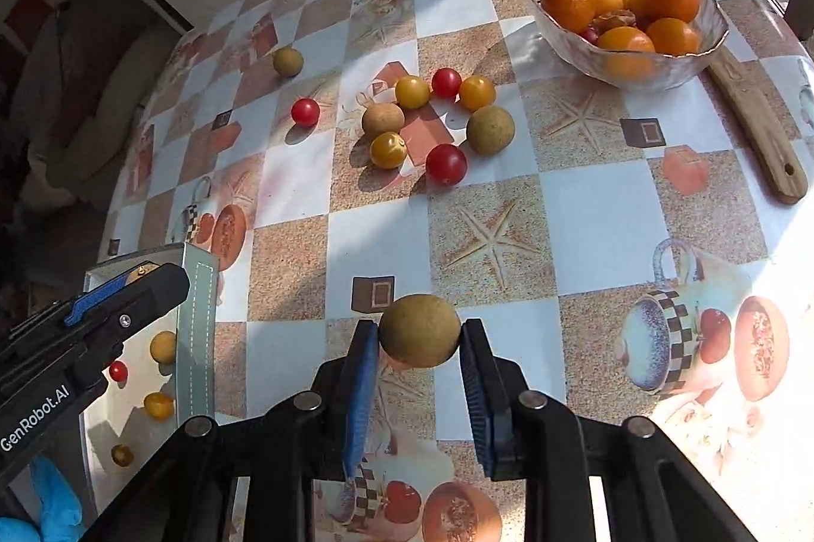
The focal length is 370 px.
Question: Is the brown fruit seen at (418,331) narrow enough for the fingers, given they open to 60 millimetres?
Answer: yes

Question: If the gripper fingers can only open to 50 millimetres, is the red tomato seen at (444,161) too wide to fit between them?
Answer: no

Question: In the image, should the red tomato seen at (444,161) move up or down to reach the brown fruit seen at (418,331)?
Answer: down

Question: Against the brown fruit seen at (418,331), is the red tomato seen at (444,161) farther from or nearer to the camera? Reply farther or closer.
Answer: farther

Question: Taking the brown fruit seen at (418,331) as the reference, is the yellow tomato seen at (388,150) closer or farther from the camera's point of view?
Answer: farther

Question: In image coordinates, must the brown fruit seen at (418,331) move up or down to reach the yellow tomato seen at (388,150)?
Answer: up

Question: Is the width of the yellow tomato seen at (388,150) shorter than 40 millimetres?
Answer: yes

